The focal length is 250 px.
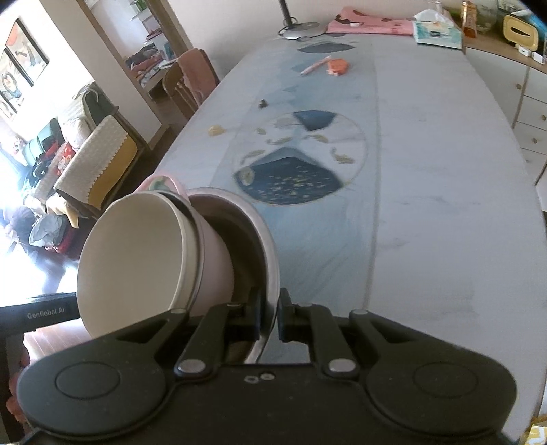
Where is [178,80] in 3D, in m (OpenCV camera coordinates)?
(-0.428, -0.726, 1.008)

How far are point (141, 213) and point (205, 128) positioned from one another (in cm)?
48.5

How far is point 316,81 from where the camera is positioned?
0.535m

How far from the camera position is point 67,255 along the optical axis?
1820mm

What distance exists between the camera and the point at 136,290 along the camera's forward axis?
0.471 feet

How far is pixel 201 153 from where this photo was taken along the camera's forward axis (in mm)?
515

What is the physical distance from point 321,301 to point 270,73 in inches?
25.22

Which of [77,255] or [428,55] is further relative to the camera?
[77,255]

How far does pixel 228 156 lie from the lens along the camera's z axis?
1.571 ft

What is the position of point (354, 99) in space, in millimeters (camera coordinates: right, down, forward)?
(180, -280, 460)

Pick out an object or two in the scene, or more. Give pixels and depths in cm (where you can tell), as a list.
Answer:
- long marble-pattern table [427, 178]: 31.9 cm
- cream bowl [133, 259]: 14.8 cm
- white sideboard [528, 85]
- round blue placemat [297, 160]: 41.4 cm
- tissue box [436, 33]

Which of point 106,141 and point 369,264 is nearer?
point 369,264

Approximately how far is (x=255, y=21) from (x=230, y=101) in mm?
731

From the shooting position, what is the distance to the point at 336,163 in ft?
1.263

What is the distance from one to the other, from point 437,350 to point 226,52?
148.2 centimetres

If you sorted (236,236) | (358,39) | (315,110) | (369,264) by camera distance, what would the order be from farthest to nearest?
(358,39), (315,110), (369,264), (236,236)

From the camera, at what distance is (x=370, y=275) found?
284mm

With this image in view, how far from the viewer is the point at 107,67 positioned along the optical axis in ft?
4.786
